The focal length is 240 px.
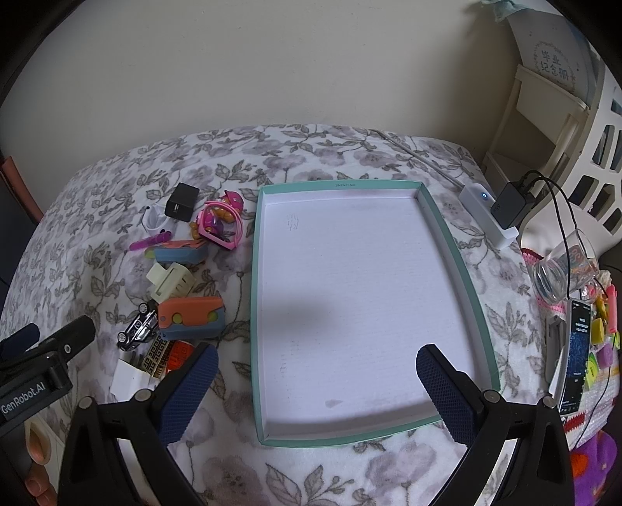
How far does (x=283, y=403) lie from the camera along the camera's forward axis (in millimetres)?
194

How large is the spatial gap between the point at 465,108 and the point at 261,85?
464mm

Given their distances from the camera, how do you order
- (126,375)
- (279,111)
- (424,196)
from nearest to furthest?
1. (126,375)
2. (424,196)
3. (279,111)

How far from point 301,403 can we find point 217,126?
1.935 ft

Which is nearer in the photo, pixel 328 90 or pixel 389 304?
pixel 389 304

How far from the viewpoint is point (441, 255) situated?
0.274 m

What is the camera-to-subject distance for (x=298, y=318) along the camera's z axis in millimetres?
237

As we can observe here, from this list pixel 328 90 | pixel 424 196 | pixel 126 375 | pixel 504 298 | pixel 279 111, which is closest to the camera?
pixel 126 375

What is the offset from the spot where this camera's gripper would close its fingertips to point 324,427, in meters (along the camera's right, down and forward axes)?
(0.007, 0.101, 0.053)

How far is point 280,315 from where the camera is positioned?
238mm

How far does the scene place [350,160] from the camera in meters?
0.375

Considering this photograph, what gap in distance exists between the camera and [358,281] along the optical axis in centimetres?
25.7

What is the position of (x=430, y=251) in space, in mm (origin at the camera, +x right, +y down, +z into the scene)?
(145, -29, 278)

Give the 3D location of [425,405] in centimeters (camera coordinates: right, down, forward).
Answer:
(10.6, 12.7, 18.8)

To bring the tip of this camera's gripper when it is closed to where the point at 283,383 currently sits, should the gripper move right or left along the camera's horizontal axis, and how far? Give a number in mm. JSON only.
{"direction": "left", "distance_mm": 31}

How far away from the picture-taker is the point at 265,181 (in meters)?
0.348

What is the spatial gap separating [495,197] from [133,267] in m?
0.633

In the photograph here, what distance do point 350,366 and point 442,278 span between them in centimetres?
15.2

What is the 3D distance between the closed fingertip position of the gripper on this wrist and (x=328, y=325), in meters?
0.105

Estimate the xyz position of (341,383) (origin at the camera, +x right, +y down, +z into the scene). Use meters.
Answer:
(0.024, 0.101, 0.203)

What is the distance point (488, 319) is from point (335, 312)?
19.1cm

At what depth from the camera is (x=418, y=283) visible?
0.838 feet

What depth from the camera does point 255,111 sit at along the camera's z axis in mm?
437

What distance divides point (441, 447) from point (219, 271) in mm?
311

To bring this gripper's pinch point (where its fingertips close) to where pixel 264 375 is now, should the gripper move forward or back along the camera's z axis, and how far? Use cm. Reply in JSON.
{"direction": "forward", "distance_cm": 7.8}

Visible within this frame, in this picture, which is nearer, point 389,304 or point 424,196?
point 389,304

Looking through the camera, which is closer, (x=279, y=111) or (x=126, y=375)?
(x=126, y=375)
